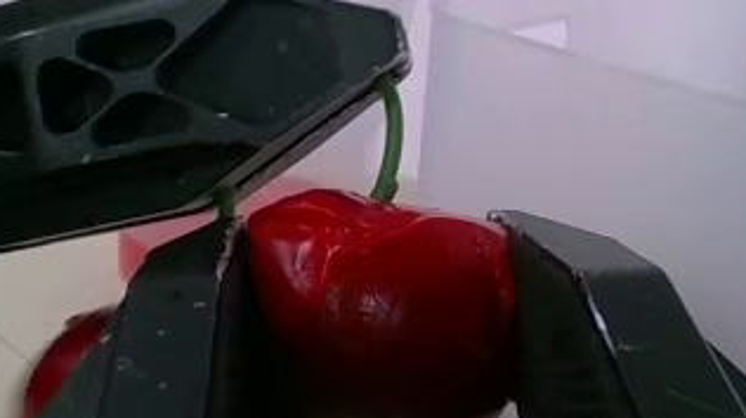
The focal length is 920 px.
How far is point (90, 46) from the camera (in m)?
0.10
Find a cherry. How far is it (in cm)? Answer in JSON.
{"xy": [381, 324], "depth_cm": 8.2}
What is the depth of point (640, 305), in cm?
7.3
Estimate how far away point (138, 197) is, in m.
0.10
